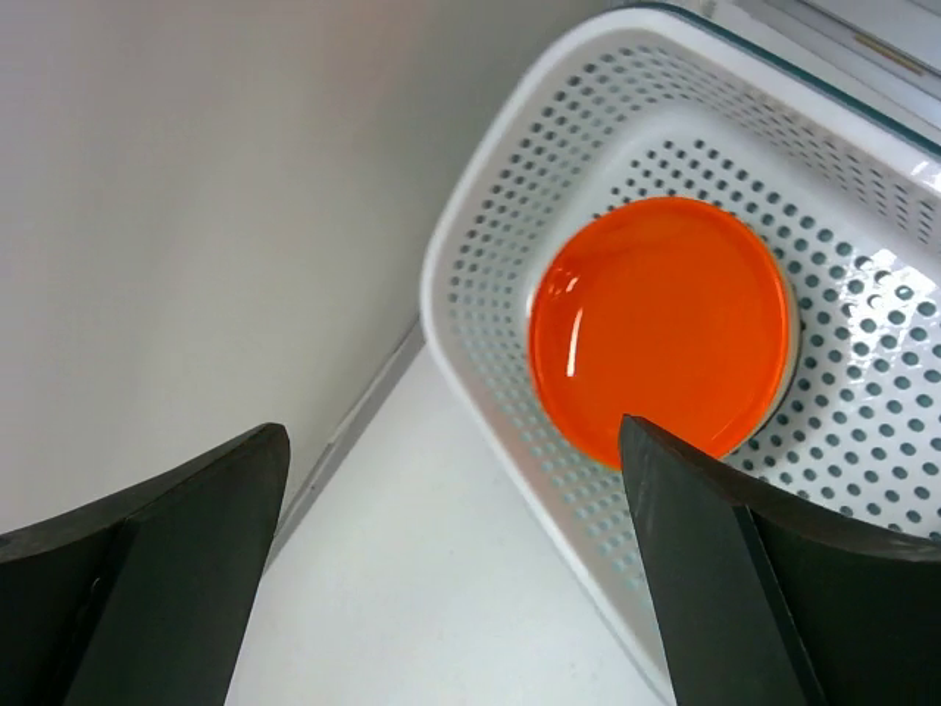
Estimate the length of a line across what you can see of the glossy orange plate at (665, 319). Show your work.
Actual size ~ 15.0 cm
Edges: (529, 343), (795, 316)
Apparent size = sqrt((795 - 529)**2 + (343 - 316)**2) = 267 px
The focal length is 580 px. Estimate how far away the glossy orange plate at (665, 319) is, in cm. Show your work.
Distance from the camera = focal length * actual size / apparent size = 580 * 15.0 / 267 = 32.6 cm
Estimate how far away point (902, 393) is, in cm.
27.8
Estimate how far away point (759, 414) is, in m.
0.28
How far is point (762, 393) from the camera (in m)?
0.28
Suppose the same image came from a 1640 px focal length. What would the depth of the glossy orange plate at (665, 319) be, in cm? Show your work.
Distance from the camera = focal length * actual size / apparent size = 1640 * 15.0 / 267 = 92.1 cm
